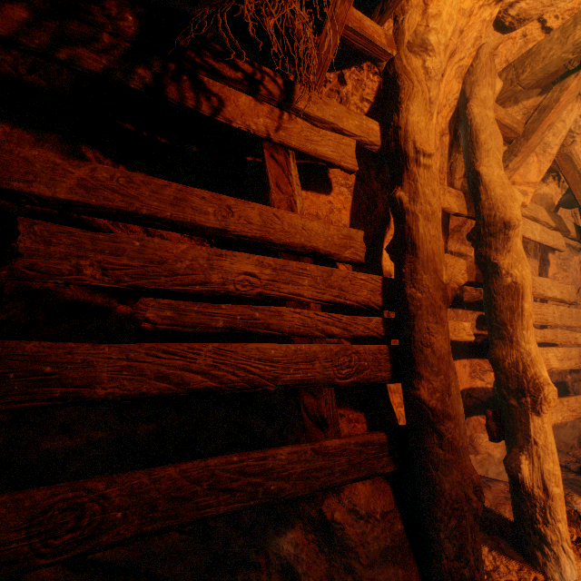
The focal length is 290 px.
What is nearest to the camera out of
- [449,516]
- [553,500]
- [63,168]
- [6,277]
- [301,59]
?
[6,277]

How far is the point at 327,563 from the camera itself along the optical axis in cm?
153

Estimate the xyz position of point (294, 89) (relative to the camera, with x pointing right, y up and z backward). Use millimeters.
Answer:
(28, 1370, -1979)

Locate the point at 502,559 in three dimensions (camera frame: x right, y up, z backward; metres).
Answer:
(1.59, -2.02, -2.18)

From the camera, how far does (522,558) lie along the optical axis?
2184mm

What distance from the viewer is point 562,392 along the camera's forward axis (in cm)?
435

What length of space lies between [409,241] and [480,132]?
1.77 metres

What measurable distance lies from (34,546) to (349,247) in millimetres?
1990

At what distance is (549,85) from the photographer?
305 centimetres

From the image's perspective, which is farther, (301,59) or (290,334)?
(301,59)

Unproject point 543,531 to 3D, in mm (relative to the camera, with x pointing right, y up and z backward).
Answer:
(1834, -1749, -2107)

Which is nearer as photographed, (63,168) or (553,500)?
(63,168)

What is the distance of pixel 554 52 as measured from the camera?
8.55 feet

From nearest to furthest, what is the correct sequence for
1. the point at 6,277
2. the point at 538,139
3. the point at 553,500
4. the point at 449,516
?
the point at 6,277, the point at 449,516, the point at 553,500, the point at 538,139

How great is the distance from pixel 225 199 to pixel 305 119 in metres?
0.94

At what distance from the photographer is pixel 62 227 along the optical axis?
1223 millimetres

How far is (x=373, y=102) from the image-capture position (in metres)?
2.44

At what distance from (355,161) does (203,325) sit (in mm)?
1610

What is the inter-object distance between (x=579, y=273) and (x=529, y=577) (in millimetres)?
4819

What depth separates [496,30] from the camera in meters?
2.80

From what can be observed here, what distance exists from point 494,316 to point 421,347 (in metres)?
1.12

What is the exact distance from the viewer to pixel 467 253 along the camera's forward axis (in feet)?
11.3

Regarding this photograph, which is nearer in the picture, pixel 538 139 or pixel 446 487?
pixel 446 487
